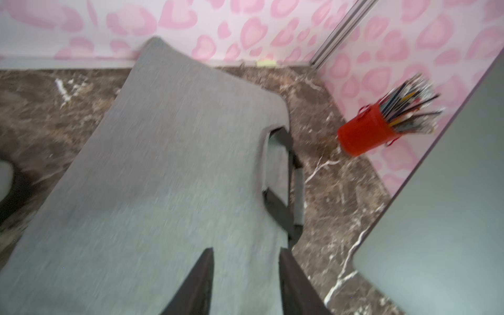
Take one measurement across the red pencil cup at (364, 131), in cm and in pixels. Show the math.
Physical size ~ 8.4 cm
Edge pixels: (355, 117), (375, 147)
Size in pixels = sqrt((375 - 355)**2 + (147 - 117)**2) = 36 px
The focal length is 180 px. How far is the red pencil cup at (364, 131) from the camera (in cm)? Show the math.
Distance = focal length * physical size / size in pixels = 180 * 8.4 / 36 = 42.0 cm
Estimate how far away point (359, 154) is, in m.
0.478
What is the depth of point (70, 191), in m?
0.204
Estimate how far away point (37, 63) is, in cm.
26.6
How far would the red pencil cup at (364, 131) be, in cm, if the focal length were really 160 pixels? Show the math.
Distance = focal length * physical size / size in pixels = 160 * 8.4 / 36 = 37.3 cm
